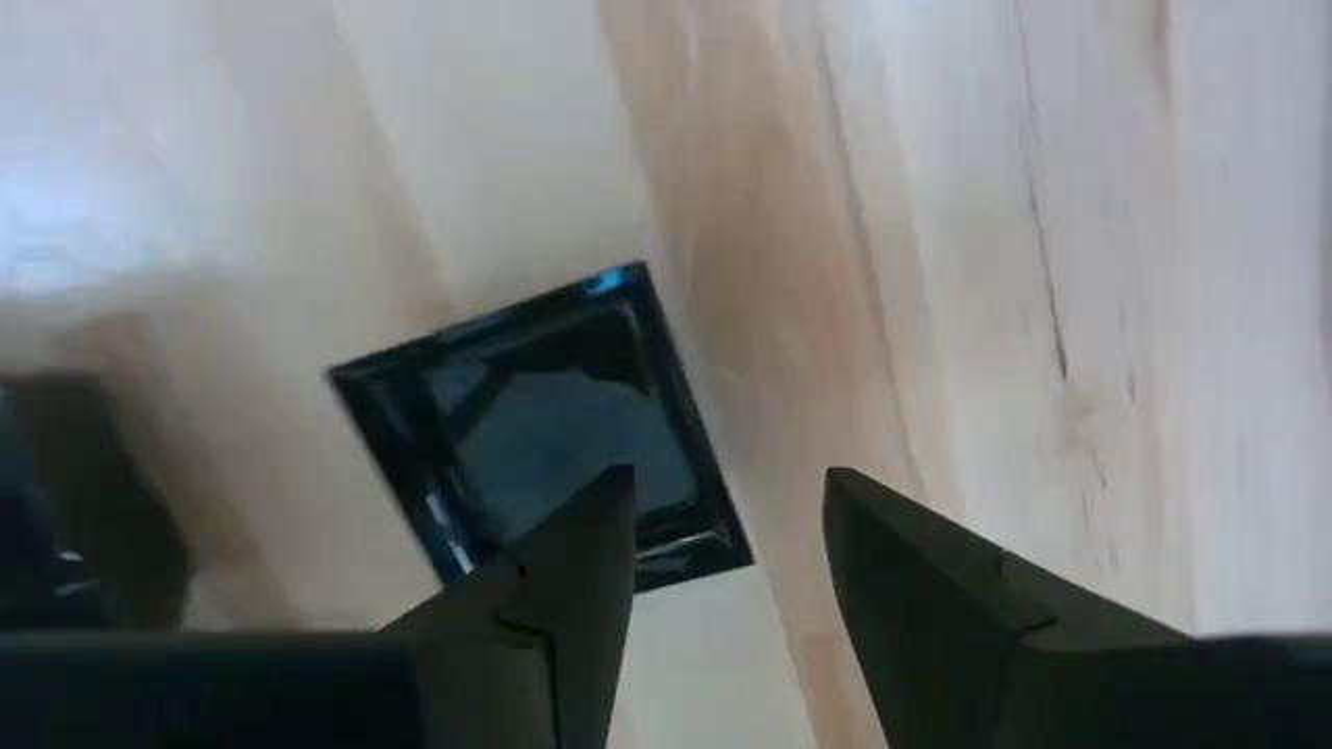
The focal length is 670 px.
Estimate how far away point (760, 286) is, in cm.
12.5
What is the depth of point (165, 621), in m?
0.144
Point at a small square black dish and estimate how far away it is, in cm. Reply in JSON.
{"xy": [533, 396], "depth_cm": 11.9}
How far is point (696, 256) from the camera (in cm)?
12.5
